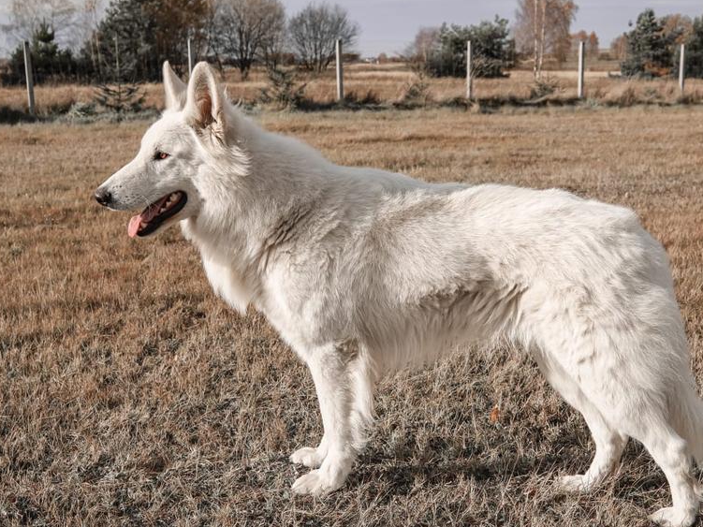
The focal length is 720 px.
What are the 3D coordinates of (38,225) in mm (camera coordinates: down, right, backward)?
(-447, -3692, -8849)

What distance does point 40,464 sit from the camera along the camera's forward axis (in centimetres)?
385

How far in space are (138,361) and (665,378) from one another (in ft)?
11.6

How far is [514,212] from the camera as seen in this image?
324 centimetres

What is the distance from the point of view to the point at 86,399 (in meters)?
4.52

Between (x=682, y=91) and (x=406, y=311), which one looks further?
(x=682, y=91)

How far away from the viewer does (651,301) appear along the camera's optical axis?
2934mm

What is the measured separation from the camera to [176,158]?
12.1 feet

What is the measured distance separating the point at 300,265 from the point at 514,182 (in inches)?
297

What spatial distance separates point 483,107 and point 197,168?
2139 cm

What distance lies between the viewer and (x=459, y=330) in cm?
341

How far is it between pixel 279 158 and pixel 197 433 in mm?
1633

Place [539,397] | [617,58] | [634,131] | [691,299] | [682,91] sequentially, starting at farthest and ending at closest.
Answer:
[617,58] → [682,91] → [634,131] → [691,299] → [539,397]

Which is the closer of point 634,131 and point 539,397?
point 539,397

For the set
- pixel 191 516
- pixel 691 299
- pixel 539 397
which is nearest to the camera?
pixel 191 516

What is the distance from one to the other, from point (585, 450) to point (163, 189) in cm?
264

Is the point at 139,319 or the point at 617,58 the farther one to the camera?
the point at 617,58

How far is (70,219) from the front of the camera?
359 inches

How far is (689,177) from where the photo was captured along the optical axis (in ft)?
36.9

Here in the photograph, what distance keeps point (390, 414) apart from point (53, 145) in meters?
13.8

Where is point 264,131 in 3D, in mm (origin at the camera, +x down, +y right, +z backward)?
(-704, -460, -3924)

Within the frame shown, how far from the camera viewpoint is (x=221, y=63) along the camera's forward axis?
36.6 metres

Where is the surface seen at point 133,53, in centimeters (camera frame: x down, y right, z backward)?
(-777, -806, -2774)
